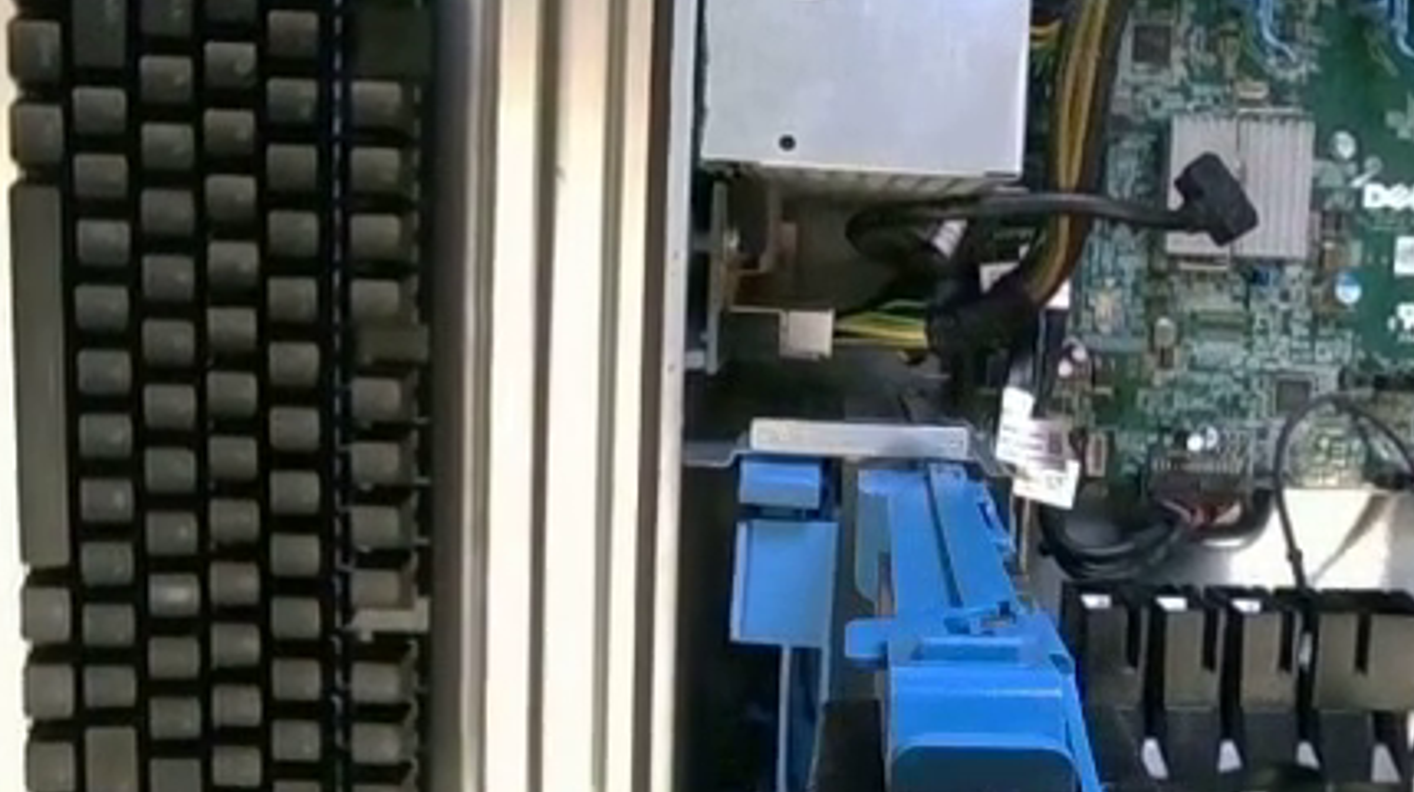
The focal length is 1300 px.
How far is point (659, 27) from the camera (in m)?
0.24
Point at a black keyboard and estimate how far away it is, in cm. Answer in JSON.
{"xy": [225, 116], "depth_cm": 37.3}
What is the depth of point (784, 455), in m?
0.27
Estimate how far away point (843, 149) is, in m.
0.25
